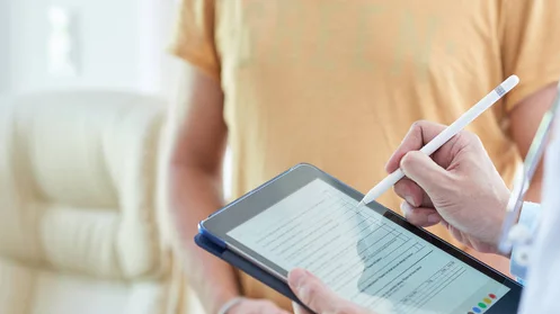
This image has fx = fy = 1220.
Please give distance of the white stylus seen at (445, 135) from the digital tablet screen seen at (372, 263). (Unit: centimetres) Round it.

Around 13 cm.

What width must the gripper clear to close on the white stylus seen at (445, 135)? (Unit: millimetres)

About 9 mm.

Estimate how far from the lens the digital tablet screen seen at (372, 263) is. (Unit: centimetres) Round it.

It's 96 cm away.

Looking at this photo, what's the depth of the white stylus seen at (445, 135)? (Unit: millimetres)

Roughly 1011 mm.

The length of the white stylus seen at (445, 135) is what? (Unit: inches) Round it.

I make the white stylus seen at (445, 135) about 7 in.

